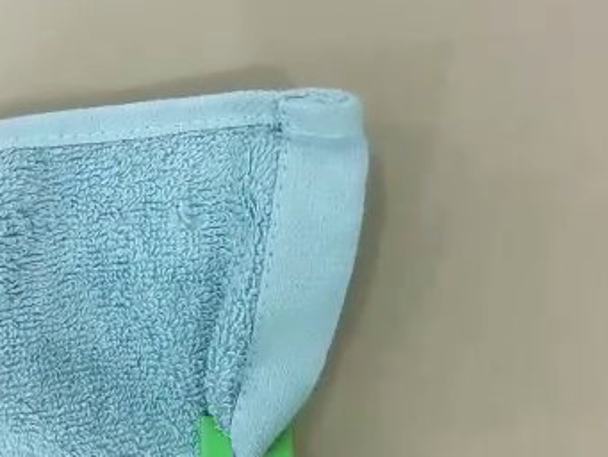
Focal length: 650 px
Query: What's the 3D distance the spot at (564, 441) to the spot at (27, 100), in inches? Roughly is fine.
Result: about 6 inches
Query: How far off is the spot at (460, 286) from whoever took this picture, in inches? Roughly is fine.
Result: about 6 inches
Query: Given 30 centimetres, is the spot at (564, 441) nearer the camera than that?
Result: yes
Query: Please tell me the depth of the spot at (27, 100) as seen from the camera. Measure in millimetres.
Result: about 138 millimetres
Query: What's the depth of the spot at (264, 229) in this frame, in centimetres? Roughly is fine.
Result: about 13 centimetres
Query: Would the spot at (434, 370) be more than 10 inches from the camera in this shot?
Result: no
